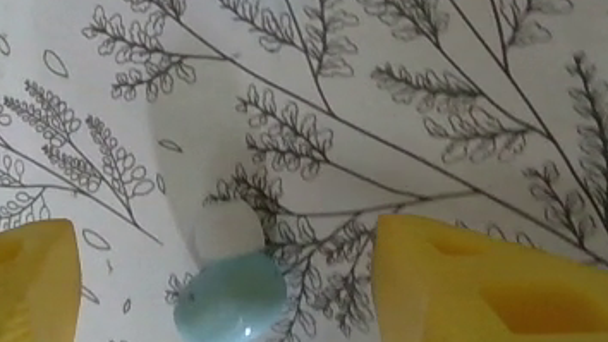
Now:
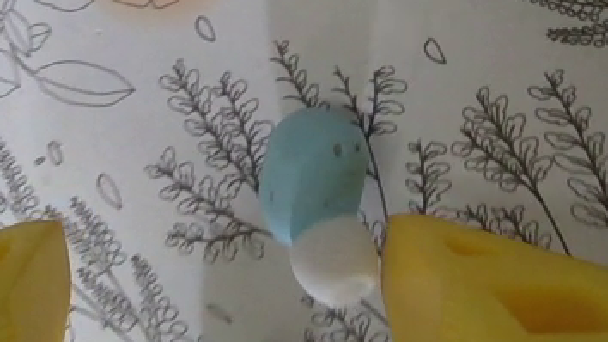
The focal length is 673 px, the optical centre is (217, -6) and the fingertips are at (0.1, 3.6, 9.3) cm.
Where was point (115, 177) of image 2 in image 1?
[58, 50]
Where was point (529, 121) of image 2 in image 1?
out of view
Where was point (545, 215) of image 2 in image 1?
out of view
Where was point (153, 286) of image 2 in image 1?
[109, 140]
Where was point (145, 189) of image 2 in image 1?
[85, 52]
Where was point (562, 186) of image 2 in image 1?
out of view
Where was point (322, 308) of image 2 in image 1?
[255, 110]
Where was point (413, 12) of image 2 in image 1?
out of view
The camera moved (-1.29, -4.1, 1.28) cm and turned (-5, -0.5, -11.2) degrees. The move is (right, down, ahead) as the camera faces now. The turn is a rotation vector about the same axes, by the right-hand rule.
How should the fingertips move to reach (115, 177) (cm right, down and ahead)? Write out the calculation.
Match in image 1: (58, 50)
Lens distortion: small
Without the rotation = (58, 50) rotated by (5, 0.5, 11.2) degrees = (62, -40)
Disparity in y = -40 - 177 = -217 px
Pixels from centre = -40 - (-6) = -34 px
Depth = (focal length · move down - pixels from centre · move ahead) / disparity = (673 · (-4.1) - (-34) · 1.28) / (-217) = (-2759.3 - (-43.52)) / (-217) = -2715.78 / (-217) = 12.5 cm
Right of the camera = (x - centre x) · depth / focal length = (115 - 217) · 12.5 / 673 = -1.9 cm
Down from the camera = (y - centre y) · depth / focal length = (177 - (-6)) · 12.5 / 673 = 3.4 cm
Offset = (right, down, depth) - fingertips = (-1.9, 3.4, 12.5) - (0.1, 3.6, 9.3) = (-2.0, -0.2, 3.2) cm
Between the fingers? no
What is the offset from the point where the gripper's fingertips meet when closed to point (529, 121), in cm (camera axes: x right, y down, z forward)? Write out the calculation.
Match in image 1: out of view, so can't triangulate
Depth ≈ 9.8 cm
Right of the camera = (x - centre x) · depth / focal length = (529 - 217) · 9.8 / 673 = 4.5 cm
Down from the camera = (y - centre y) · depth / focal length = (121 - (-6)) · 9.8 / 673 = 1.8 cm
Offset = (right, down, depth) - fingertips = (4.5, 1.8, 9.8) - (0.1, 3.6, 9.3) = (4.4, -1.8, 0.5) cm
Between the fingers? maybe
